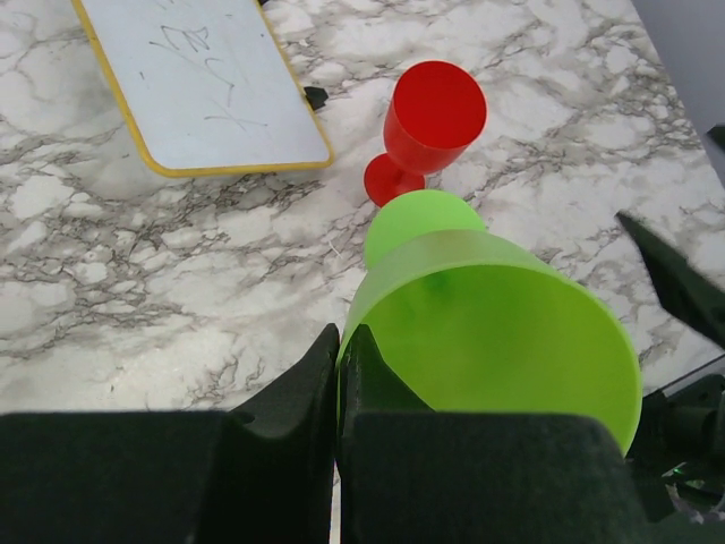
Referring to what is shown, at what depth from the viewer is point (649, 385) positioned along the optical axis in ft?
1.810

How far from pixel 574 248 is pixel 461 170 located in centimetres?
17.7

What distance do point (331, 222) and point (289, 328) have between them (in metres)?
0.127

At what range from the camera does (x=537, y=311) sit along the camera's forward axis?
0.159m

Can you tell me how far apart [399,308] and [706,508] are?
57.9 centimetres

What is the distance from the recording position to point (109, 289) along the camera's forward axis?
44.5cm

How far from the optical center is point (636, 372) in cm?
11.0

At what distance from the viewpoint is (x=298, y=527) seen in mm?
63

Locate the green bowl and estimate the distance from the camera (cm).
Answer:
(499,341), 17.6 cm

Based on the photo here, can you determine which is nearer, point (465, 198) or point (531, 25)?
point (465, 198)

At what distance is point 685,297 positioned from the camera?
262 millimetres

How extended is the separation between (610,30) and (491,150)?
295mm

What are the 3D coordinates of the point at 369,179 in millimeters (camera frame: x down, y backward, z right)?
(-115, -522, 4)

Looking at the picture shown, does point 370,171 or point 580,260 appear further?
point 580,260

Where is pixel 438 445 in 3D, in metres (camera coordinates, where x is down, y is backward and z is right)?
(0.012, -0.032, 0.005)

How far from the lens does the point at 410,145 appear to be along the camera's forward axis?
14.61 inches

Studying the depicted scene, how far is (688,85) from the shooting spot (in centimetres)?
66.4

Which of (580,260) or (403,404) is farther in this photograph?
(580,260)
